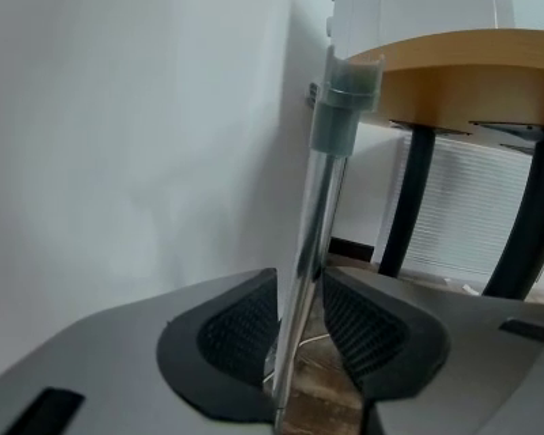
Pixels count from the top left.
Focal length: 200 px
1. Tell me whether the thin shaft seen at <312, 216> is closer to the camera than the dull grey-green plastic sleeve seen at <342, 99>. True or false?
false
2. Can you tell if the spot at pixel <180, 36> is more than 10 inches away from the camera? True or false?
false
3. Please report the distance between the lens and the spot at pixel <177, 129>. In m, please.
0.160
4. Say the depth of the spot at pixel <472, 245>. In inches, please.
32.8
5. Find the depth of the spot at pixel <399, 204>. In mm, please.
568
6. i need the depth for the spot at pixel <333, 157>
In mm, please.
75
